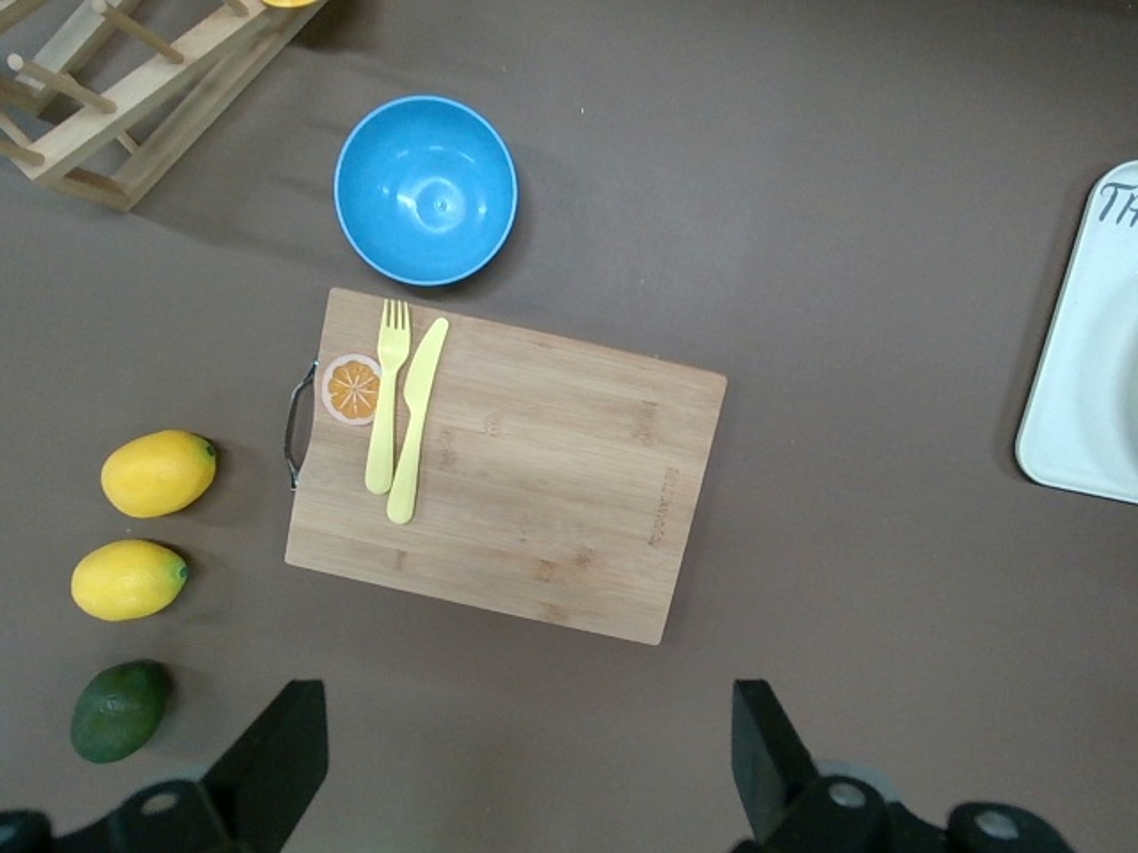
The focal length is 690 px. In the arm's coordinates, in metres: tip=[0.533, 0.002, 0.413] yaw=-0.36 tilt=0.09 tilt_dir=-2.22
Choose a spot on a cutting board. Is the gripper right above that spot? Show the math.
Cutting board: pixel (566, 448)
Where the gripper would land: (574, 426)
Gap right in the picture ≈ -0.007 m
Gap up in the picture ≈ -0.019 m
Picture right, in the arm's axes = (cos(yaw), sin(yaw)) = (cos(-0.36), sin(-0.36)) = (0.936, -0.352)
Picture up, in the arm's axes = (-sin(yaw), cos(yaw)) = (0.352, 0.936)
Move = gap right × picture right + gap up × picture up = -0.007 × (0.936, -0.352) + (-0.019) × (0.352, 0.936) = (-0.013, -0.015) m
Target = tip + move = (0.533, 0.002) + (-0.013, -0.015) = (0.520, -0.013) m
Distance to move = √((-0.013)² + (-0.015)²) = 0.01985 m
Lined up (within 0.02 m)? 0.01985 < 0.02, so yes
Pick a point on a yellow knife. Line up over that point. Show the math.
Yellow knife: pixel (420, 377)
Where the gripper would land: (574, 426)
Gap right in the picture ≈ -0.123 m
Gap up in the picture ≈ 0.042 m
Picture right, in the arm's axes = (cos(yaw), sin(yaw)) = (cos(-0.36), sin(-0.36)) = (0.936, -0.352)
Picture up, in the arm's axes = (-sin(yaw), cos(yaw)) = (0.352, 0.936)
Move = gap right × picture right + gap up × picture up = -0.123 × (0.936, -0.352) + 0.042 × (0.352, 0.936) = (-0.100, 0.083) m
Target = tip + move = (0.533, 0.002) + (-0.100, 0.083) = (0.433, 0.085) m
Distance to move = √((-0.100)² + 0.083²) = 0.130 m
Lined up to begin with (within 0.02 m)? 0.130 ≥ 0.02, so no
